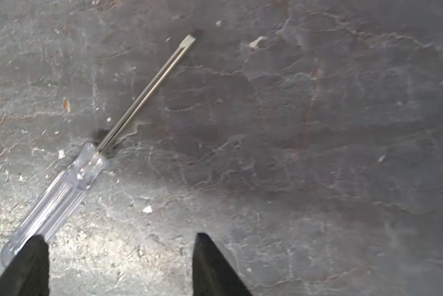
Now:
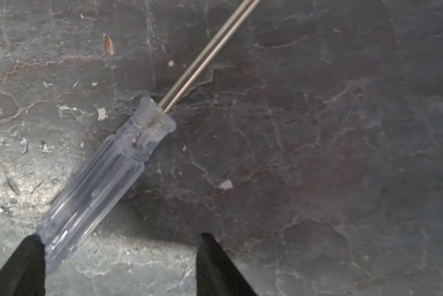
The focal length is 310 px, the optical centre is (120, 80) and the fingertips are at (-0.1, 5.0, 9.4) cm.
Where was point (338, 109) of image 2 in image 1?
[223, 156]
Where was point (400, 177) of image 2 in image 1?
[269, 207]
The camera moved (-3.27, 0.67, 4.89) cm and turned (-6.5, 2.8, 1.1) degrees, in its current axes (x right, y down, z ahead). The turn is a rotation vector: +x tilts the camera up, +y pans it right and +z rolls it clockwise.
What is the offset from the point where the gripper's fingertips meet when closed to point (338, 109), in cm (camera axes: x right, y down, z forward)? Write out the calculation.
Same point in image 1: (223, 156)
Lens distortion: small
Without the rotation = (223, 156) rotated by (6.5, -2.8, -1.1) degrees = (206, 117)
Disparity in x = 206 − 338 = -132 px
Pixels from centre = 206 − 120 = 86 px
Depth = (focal length × move right − pixels from centre × move ahead) / disparity = (310 × (-3.27) − 86 × 4.89) / (-132) = (-1013.7 − 420.54) / (-132) = -1434.24 / (-132) = 10.9 cm
Right of the camera = (x − centre x) × depth / focal length = (338 − 120) × 10.9 / 310 = 7.7 cm
Down from the camera = (y − centre y) × depth / focal length = (109 − 80) × 10.9 / 310 = 1.0 cm
Offset = (right, down, depth) − fingertips = (7.7, 1.0, 10.9) − (-0.1, 5.0, 9.4) = (7.8, -4.0, 1.5) cm
If I closed now, would that point be between the fingertips? no
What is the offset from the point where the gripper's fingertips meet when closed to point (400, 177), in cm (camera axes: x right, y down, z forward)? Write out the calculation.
Same point in image 1: (269, 207)
Lens distortion: small
Without the rotation = (269, 207) rotated by (6.5, -2.8, -1.1) degrees = (248, 163)
Disparity in x = 248 − 400 = -152 px
Pixels from centre = 248 − 120 = 128 px
Depth = (focal length × move right − pixels from centre × move ahead) / disparity = (310 × (-3.27) − 128 × 4.89) / (-152) = (-1013.7 − 625.92) / (-152) = -1639.62 / (-152) = 10.8 cm
Right of the camera ≈ 9.8 cm
Down from the camera ≈ 3.2 cm
Offset = (right, down, depth) − fingertips = (9.8, 3.2, 10.8) − (-0.1, 5.0, 9.4) = (9.9, -1.8, 1.4) cm
If I closed now, would that point be between the fingertips? no
